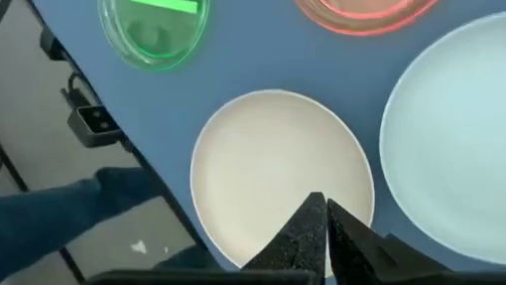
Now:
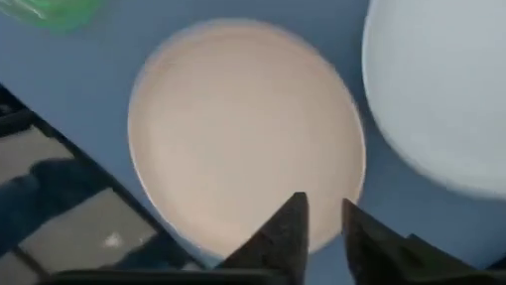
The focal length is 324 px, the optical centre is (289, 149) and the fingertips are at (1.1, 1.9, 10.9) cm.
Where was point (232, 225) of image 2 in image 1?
[256, 243]
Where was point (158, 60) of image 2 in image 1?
[226, 110]
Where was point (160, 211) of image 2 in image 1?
[202, 222]
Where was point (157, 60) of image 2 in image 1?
[226, 110]
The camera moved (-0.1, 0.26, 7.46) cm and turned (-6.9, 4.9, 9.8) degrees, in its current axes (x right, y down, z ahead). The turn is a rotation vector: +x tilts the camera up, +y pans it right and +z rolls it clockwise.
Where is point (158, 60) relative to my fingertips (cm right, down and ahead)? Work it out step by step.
Same point in image 1: (226, 110)
Lens distortion: small
Without the rotation = (226, 110) rotated by (6.9, -4.9, -9.8) degrees = (186, 83)
Disparity in x = 186 - 158 = 28 px
Pixels from centre = 186 - 289 = -103 px
Depth = (focal length * move right - pixels from centre * move ahead) / disparity = (324 * (-0.1) - (-103) * 7.46) / 28 = (-32.4 - (-768.38)) / 28 = 735.98 / 28 = 26.3 cm
Right of the camera = (x - centre x) * depth / focal length = (158 - 289) * 26.3 / 324 = -10.6 cm
Down from the camera = (y - centre y) * depth / focal length = (60 - 149) * 26.3 / 324 = -7.2 cm
Offset = (right, down, depth) - fingertips = (-10.6, -7.2, 26.3) - (1.1, 1.9, 10.9) = (-11.7, -9.1, 15.4) cm
Would the fingertips close on that exact spot? no
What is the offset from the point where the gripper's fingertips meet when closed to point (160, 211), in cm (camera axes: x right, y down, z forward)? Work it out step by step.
Same point in image 1: (202, 222)
Lens distortion: small
Without the rotation = (202, 222) rotated by (6.9, -4.9, -9.8) degrees = (185, 199)
Disparity in x = 185 - 160 = 25 px
Pixels from centre = 185 - 289 = -104 px
Depth = (focal length * move right - pixels from centre * move ahead) / disparity = (324 * (-0.1) - (-104) * 7.46) / 25 = (-32.4 - (-775.84)) / 25 = 743.44 / 25 = 29.7 cm
Right of the camera = (x - centre x) * depth / focal length = (160 - 289) * 29.7 / 324 = -11.8 cm
Down from the camera = (y - centre y) * depth / focal length = (211 - 149) * 29.7 / 324 = 5.7 cm
Offset = (right, down, depth) - fingertips = (-11.8, 5.7, 29.7) - (1.1, 1.9, 10.9) = (-12.9, 3.8, 18.8) cm
Would the fingertips close on that exact spot? no
